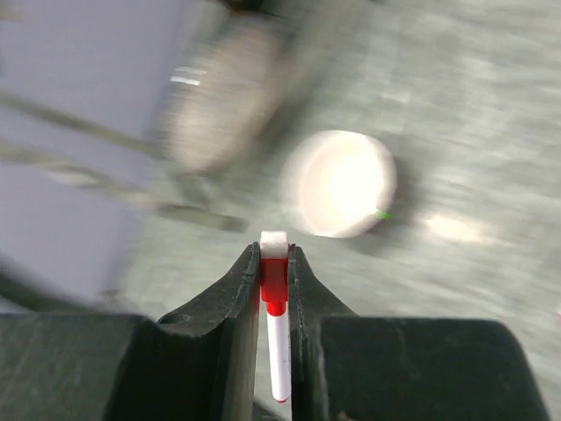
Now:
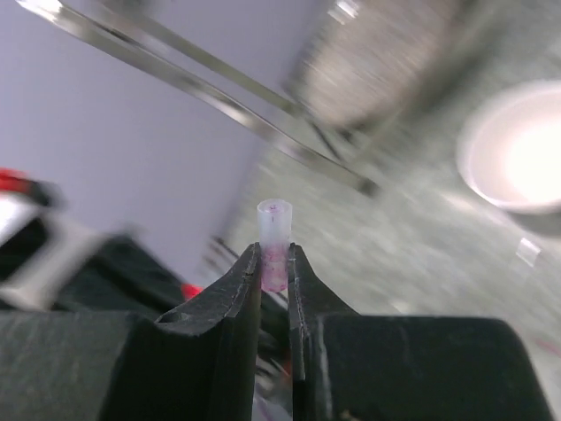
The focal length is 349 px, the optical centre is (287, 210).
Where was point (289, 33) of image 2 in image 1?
[151, 81]
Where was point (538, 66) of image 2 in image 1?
[343, 110]
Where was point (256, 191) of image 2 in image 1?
[138, 238]
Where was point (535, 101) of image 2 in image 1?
[335, 144]
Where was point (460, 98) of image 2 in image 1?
[294, 139]
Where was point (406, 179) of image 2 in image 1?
[261, 214]
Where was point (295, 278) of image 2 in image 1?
on the gripper
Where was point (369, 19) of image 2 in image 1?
[214, 70]
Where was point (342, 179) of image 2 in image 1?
[204, 223]
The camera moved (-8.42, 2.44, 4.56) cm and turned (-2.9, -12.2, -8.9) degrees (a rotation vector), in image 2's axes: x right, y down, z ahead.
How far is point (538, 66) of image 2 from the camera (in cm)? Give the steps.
Match in image 1: (343, 110)
Lens distortion: small
With the camera's turn undone = (343, 110) rotated by (2.9, 12.2, 8.9) degrees = (442, 100)
Disparity in x = 442 - 538 = -96 px
Pixels from centre = 442 - 287 = 155 px
Depth = (focal length * move right - pixels from centre * move ahead) / disparity = (349 * (-8.42) - 155 * 4.56) / (-96) = (-2938.58 - 706.8) / (-96) = -3645.38 / (-96) = 38.0 cm
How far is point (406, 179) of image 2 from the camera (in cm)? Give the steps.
Match in image 1: (261, 214)
Lens distortion: small
With the camera's turn undone = (261, 214) rotated by (2.9, 12.2, 8.9) degrees = (336, 198)
Disparity in x = 336 - 406 = -70 px
Pixels from centre = 336 - 287 = 49 px
Depth = (focal length * move right - pixels from centre * move ahead) / disparity = (349 * (-8.42) - 49 * 4.56) / (-70) = (-2938.58 - 223.44) / (-70) = -3162.02 / (-70) = 45.2 cm
